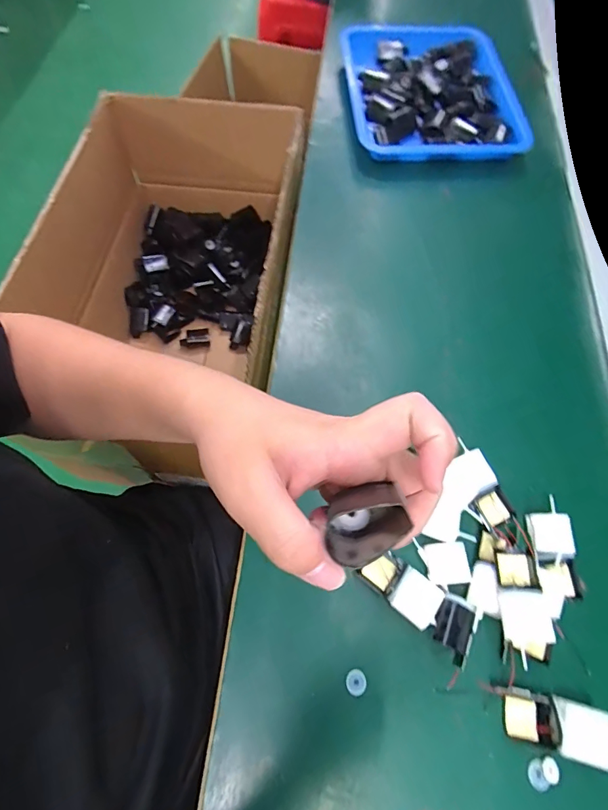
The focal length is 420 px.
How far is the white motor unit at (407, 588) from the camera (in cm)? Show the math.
Endpoints: (363, 567), (434, 625)
Physical size ≈ 8.5 cm
Size in pixels = √((434 - 363)² + (625 - 567)²) = 92 px
Depth = focal length × physical size / size in pixels = 420 × 8.5 / 92 = 38.8 cm
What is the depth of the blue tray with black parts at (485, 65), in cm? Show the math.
Endpoints: (347, 93), (516, 94)
Physical size ≈ 28.0 cm
Size in pixels = √((516 - 347)² + (94 - 93)²) = 169 px
Depth = focal length × physical size / size in pixels = 420 × 28.0 / 169 = 69.6 cm
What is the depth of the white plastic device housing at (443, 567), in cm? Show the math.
Endpoints: (418, 554), (467, 554)
Physical size ≈ 4.5 cm
Size in pixels = 467 - 418 = 49 px
Depth = focal length × physical size / size in pixels = 420 × 4.5 / 49 = 38.6 cm
